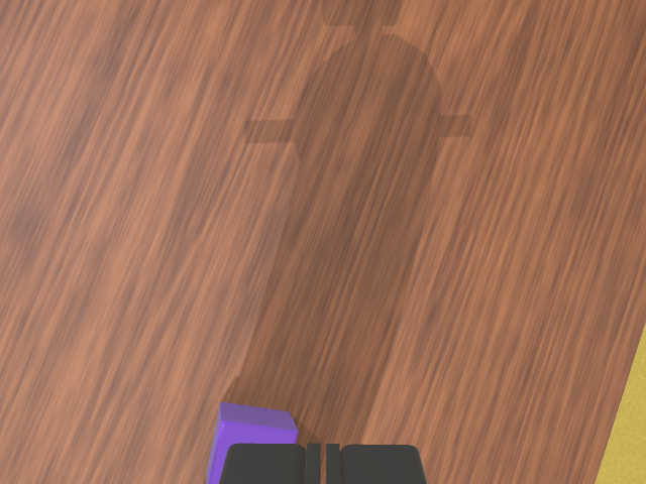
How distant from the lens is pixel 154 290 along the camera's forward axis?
0.33 meters

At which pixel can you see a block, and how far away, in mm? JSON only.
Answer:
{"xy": [246, 431], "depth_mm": 295}

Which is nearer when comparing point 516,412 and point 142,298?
point 142,298

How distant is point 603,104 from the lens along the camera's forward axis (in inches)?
15.17

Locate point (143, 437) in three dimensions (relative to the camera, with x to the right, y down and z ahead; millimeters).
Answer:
(-102, 111, 325)

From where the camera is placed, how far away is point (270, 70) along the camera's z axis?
34.4 cm

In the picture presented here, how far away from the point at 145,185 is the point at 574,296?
0.28 meters

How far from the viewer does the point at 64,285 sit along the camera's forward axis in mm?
319

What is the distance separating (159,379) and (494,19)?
1.008 ft

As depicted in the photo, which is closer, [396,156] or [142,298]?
[142,298]

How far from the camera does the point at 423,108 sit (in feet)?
1.19

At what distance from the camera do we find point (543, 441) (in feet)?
1.22

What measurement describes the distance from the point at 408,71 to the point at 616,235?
17.9 cm

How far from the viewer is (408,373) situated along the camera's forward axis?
1.164ft

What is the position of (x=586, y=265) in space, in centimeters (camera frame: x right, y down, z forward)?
(17.6, 1.6, 38.0)

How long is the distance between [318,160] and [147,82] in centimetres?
10.9

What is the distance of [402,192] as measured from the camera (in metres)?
0.36

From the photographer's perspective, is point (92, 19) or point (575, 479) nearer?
point (92, 19)
